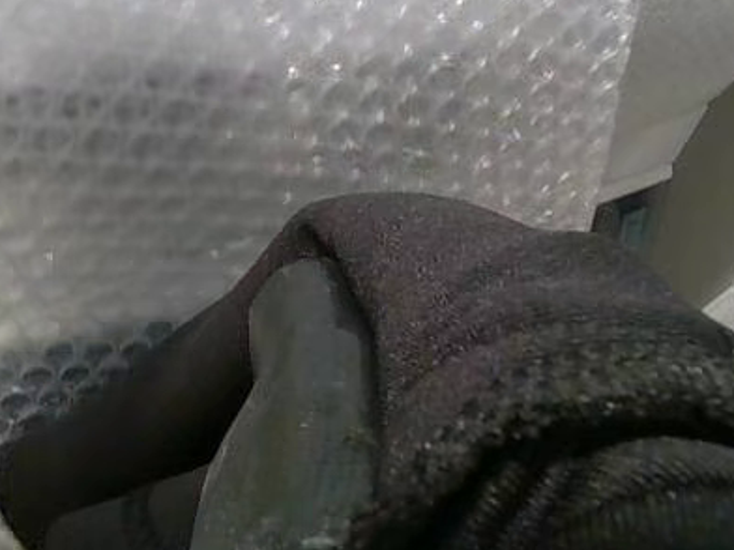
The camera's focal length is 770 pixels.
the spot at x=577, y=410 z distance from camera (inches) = 2.3
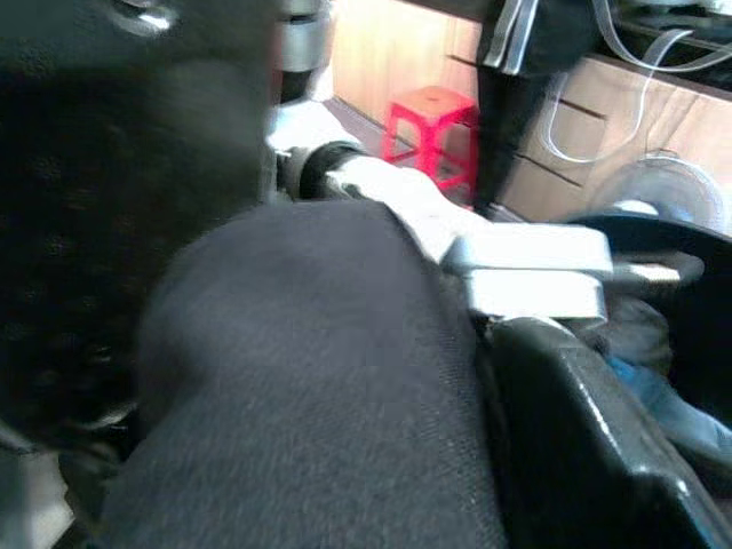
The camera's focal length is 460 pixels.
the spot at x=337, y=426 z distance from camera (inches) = 2.5
